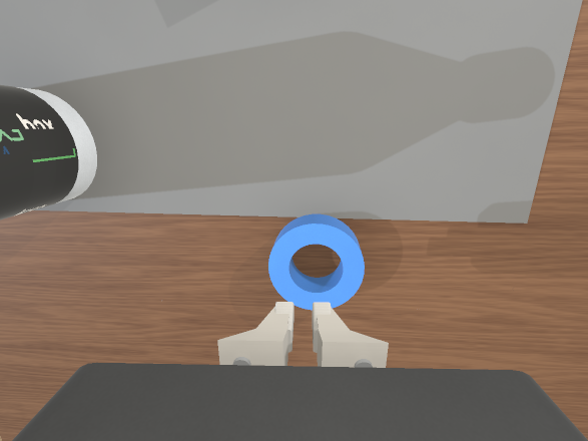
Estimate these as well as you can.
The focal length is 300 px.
Prompt: Let me know the depth of the surface at (333, 256).
Response: 0.194 metres

Prompt: Distance of the surface at (28, 222) from the lens?
Response: 0.207 metres

Prompt: camera distance: the surface at (354, 13) less than the surface at (23, 326)?
Response: Yes

Prompt: The surface at (28, 222) is how far from the surface at (354, 13)?
Response: 0.245 metres

